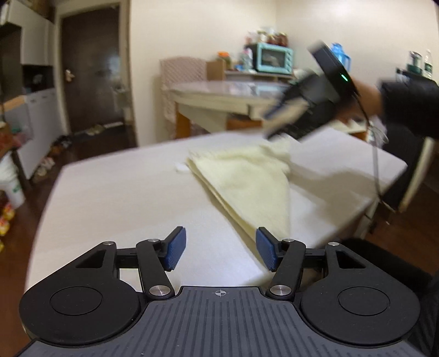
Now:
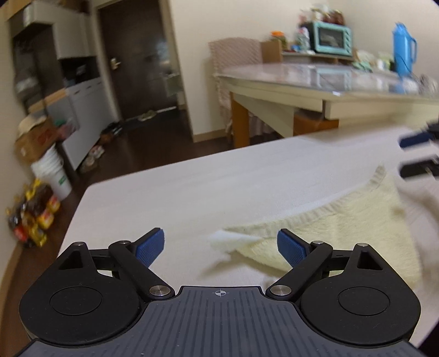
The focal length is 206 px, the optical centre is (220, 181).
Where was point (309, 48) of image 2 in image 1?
[251, 67]
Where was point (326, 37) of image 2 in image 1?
[268, 57]
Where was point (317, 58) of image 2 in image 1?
[258, 76]
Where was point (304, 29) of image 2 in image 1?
[249, 50]
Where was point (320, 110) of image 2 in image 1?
[246, 113]
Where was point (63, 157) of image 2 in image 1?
[18, 165]
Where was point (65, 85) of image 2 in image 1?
[23, 92]
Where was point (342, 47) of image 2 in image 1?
[283, 66]
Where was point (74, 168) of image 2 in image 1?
[27, 177]
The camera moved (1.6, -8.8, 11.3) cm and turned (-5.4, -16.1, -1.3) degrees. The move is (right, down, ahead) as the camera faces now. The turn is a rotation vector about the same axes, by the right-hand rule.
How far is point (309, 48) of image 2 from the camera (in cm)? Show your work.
Match in image 1: (251, 67)
Lens distortion: too large to triangulate
Depth by eye ≈ 139.6 cm
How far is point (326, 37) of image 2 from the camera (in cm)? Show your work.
Match in image 1: (268, 57)
Lens distortion: too large to triangulate
Depth by eye ≈ 130.2 cm
